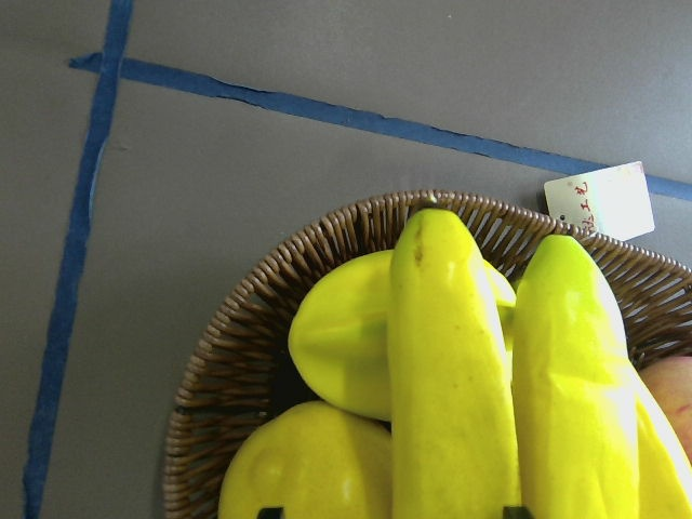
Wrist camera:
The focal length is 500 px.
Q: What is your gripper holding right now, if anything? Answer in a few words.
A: Nothing that can be seen
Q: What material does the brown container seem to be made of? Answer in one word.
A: Wicker
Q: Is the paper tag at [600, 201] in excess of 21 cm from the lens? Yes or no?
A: yes
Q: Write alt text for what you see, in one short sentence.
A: A woven basket of mostly yellow fruit sits on a grey surface marked with blue tape.
